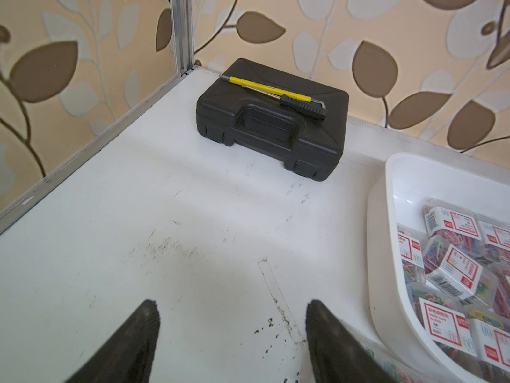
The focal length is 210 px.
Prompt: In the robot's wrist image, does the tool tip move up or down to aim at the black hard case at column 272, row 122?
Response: Up

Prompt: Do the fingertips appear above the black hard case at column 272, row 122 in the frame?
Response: No

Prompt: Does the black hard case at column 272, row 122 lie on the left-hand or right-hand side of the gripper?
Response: Right

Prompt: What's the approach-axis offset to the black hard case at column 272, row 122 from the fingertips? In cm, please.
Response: 29.1 cm

